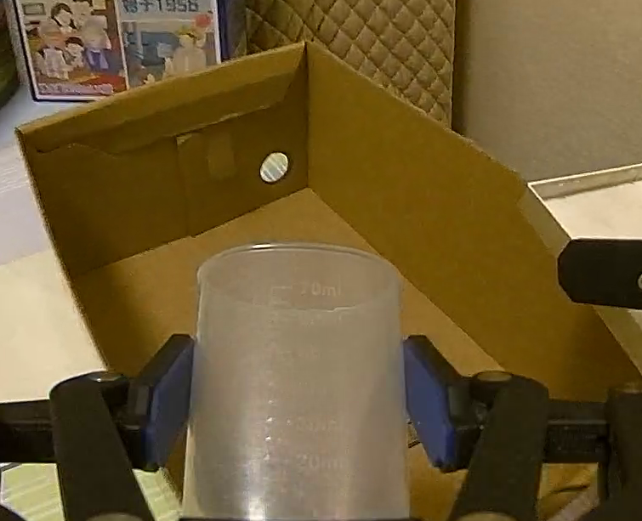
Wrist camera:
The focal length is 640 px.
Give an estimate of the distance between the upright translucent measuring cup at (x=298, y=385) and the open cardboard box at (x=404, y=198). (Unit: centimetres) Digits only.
29.0
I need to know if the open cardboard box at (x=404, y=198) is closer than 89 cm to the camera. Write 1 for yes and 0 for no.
1
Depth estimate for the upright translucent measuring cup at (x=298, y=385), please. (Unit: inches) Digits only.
5.2
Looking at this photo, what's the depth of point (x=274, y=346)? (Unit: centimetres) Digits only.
13.5
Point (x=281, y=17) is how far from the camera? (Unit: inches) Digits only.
27.8
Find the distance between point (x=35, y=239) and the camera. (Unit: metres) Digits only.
0.469
